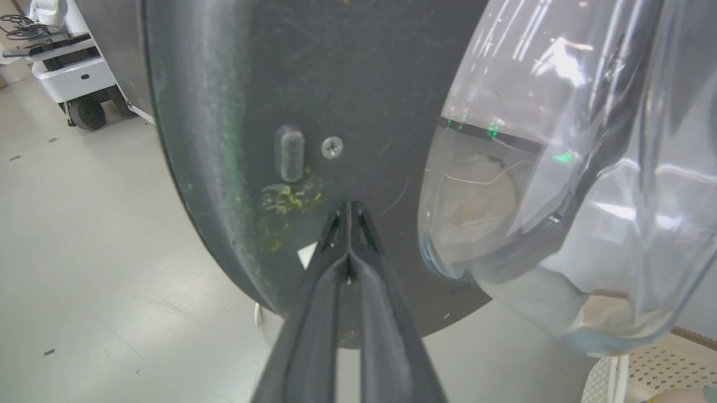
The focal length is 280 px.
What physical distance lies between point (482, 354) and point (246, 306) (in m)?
0.51

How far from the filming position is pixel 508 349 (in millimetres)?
507

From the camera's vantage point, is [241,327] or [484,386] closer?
[484,386]

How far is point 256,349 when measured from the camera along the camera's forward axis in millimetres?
562

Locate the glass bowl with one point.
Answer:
(559, 196)

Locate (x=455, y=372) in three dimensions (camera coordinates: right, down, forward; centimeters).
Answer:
(18.3, 32.6, 49.1)

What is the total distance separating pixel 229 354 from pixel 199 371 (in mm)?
63

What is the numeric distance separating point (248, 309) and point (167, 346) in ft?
0.58

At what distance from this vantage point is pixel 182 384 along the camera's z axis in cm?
51.4

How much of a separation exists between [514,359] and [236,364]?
53.9 cm

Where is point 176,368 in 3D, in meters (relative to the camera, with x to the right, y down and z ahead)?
(-0.363, 0.353, 0.537)

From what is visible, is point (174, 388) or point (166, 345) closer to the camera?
point (174, 388)

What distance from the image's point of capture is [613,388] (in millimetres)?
342

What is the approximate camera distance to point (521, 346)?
1.665 ft

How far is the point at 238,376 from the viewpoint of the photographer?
20.71 inches

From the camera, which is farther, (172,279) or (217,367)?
(172,279)

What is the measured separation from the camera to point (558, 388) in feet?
1.48

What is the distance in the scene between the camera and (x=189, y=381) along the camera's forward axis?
52.5 cm
